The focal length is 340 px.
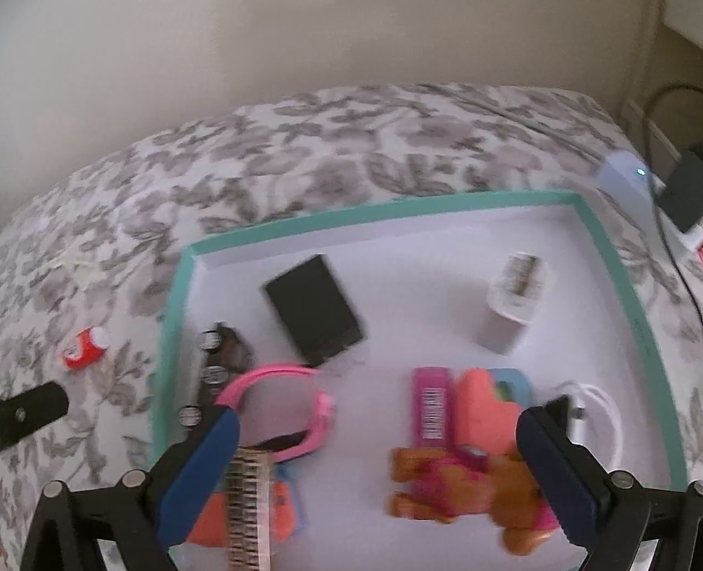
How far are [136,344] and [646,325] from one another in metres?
0.353

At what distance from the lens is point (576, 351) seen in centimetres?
16.4

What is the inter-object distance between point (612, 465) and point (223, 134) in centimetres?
47.1

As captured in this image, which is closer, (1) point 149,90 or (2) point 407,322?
(2) point 407,322

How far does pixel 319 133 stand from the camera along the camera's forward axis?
0.320 m

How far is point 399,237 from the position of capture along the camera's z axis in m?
0.227

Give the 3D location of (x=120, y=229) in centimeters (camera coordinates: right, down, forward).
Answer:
(-25.8, -6.7, 30.7)

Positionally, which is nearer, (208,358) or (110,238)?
(208,358)

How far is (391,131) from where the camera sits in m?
0.303

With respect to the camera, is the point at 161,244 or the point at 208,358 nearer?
the point at 208,358

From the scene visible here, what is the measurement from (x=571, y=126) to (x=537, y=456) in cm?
36.3

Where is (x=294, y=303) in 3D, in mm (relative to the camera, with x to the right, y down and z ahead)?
(-31, 9, 181)

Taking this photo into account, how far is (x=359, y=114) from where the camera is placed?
0.330 metres

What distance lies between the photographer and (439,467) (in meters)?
0.110

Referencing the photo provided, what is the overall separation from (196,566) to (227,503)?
0.078 m

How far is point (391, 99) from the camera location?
1.119 feet

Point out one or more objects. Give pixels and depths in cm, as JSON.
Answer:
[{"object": "pink stick", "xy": [432, 411], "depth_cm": 15.4}, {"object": "teal-rimmed tray", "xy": [385, 214], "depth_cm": 21.6}, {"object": "black box", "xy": [314, 310], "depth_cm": 17.8}, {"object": "white charger block", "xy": [514, 296], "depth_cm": 14.7}, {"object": "orange toy bear", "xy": [478, 487], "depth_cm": 9.6}, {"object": "pink headband", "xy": [282, 400], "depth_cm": 18.0}]

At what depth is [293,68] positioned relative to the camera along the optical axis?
1.286 ft
